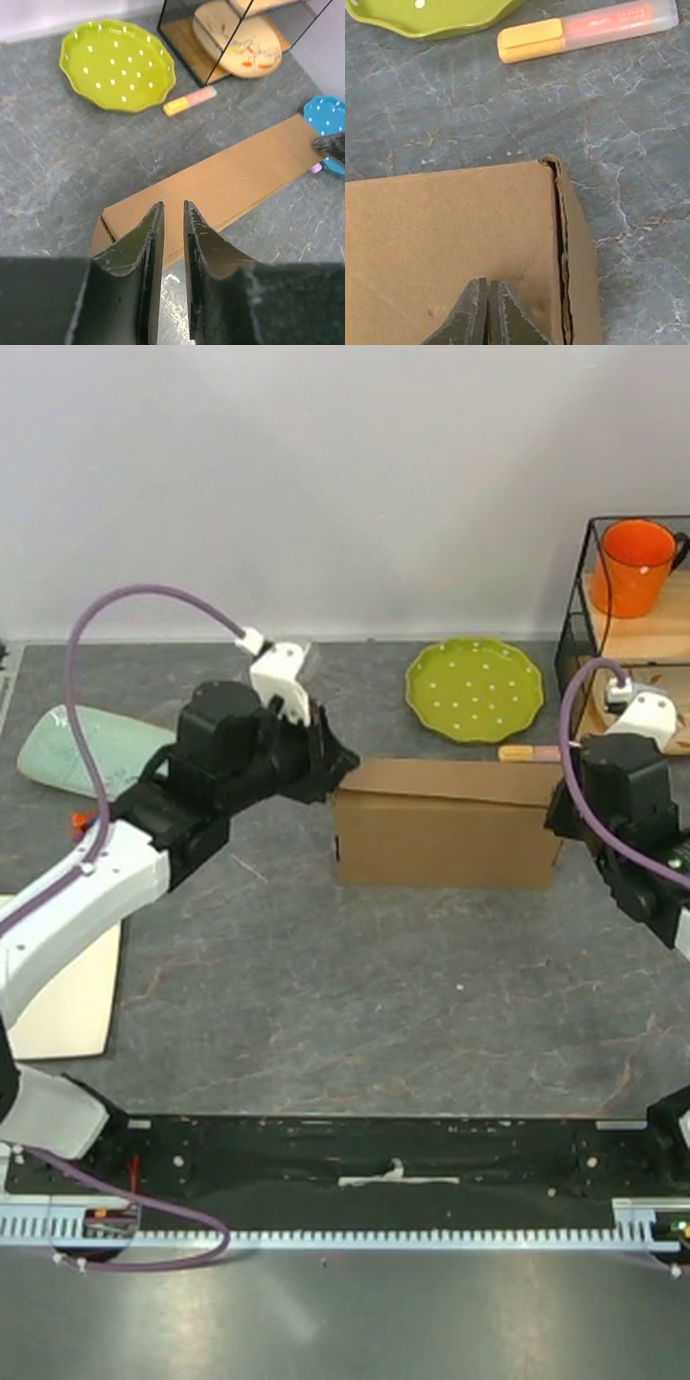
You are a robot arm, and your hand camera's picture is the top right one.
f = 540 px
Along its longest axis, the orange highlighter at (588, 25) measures 4.6 in.
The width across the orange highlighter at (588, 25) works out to 0.8 in.
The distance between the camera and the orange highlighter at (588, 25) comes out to 13.8 in.
